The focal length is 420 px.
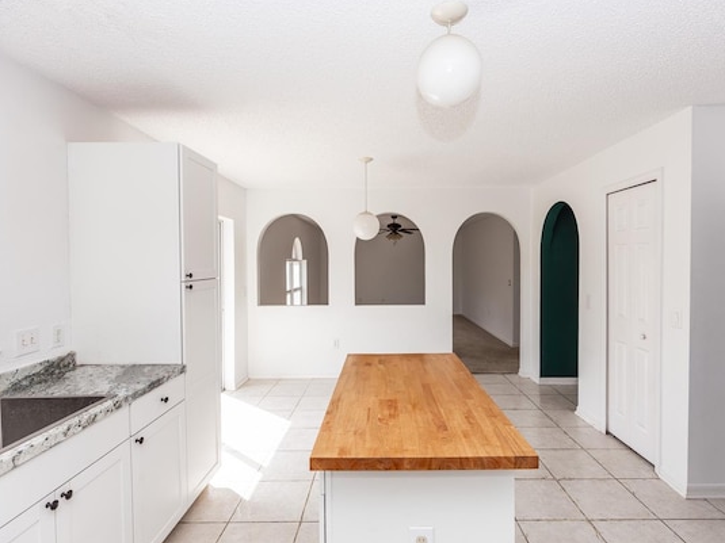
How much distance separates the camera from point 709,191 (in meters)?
2.51

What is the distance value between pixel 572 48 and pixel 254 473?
10.8 feet

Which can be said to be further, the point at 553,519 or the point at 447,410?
the point at 553,519

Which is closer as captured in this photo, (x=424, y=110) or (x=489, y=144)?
(x=424, y=110)

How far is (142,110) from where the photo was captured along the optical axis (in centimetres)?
275

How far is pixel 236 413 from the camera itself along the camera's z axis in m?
4.31

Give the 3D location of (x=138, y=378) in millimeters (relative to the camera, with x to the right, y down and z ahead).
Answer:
(-1116, 537, 2168)

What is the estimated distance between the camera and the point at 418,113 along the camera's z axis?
2703 millimetres

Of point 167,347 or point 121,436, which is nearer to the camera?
point 121,436

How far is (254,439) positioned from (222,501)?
94 cm

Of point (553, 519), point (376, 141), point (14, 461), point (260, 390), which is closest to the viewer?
point (14, 461)

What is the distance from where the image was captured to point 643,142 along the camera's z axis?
2992 millimetres

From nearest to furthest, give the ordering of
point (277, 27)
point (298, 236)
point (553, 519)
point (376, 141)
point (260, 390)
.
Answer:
1. point (277, 27)
2. point (553, 519)
3. point (376, 141)
4. point (260, 390)
5. point (298, 236)

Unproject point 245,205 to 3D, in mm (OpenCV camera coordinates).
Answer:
(-1489, -857, 5479)

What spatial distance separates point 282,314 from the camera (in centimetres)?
555

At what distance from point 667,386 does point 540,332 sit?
2333mm

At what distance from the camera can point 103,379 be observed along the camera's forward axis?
7.14 ft

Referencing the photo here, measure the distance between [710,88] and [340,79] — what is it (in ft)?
6.85

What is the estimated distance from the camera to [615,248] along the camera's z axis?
11.2 ft

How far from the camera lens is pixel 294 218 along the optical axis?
868 centimetres

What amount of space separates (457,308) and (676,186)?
9.55 m

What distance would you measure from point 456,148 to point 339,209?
2.23 m

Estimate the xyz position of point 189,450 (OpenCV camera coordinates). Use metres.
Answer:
(-1.00, 1.04, 2.49)
